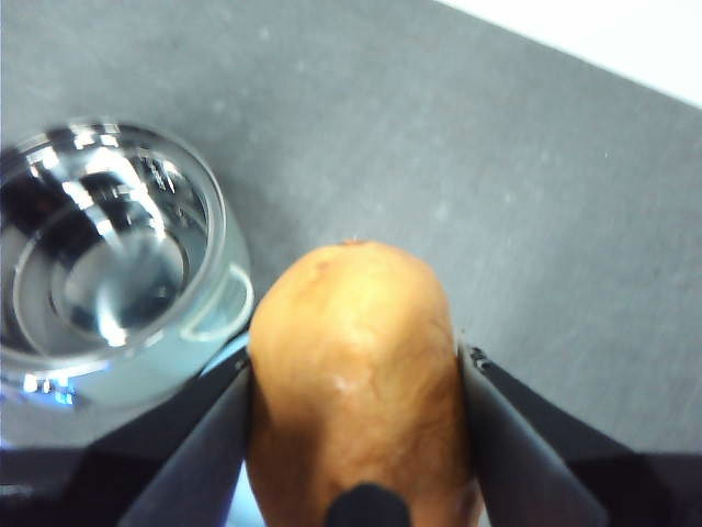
### How far off is pixel (276, 355) from the potato @ (357, 361)? (Unit: meters) A rough figure will do.
0.02 metres

